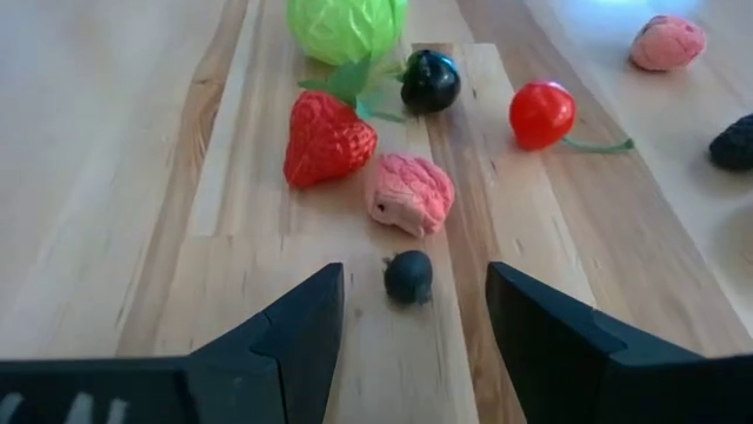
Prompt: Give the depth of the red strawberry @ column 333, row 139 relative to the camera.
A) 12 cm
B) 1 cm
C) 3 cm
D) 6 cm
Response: A) 12 cm

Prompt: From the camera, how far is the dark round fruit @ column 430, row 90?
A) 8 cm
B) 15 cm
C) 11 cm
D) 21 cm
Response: B) 15 cm

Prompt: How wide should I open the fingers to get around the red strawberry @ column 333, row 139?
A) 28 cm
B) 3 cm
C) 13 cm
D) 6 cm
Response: B) 3 cm

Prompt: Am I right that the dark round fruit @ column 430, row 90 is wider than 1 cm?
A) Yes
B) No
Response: A) Yes

